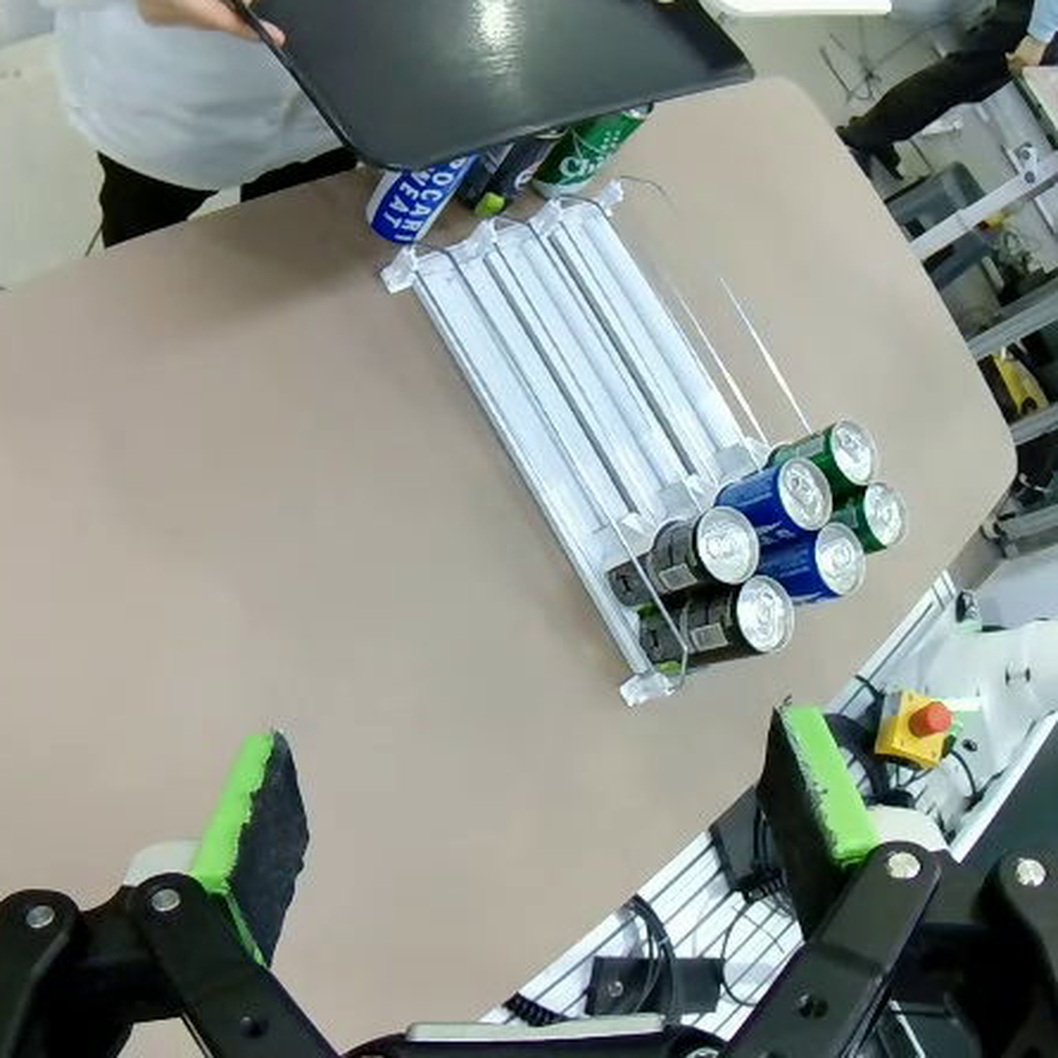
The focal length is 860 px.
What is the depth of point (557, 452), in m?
0.656
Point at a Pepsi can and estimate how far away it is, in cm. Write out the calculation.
Position in the image: (788, 498)
Edge pixels: (762, 468), (792, 538)
Size in pixels = √((792 - 762)² + (538 - 468)²) = 76 px
True size ≈ 5.3 cm
Depth = focal length × true size / size in pixels = 860 × 5.3 / 76 = 60.0 cm
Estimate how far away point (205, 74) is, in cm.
59.0
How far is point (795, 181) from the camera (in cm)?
90.5
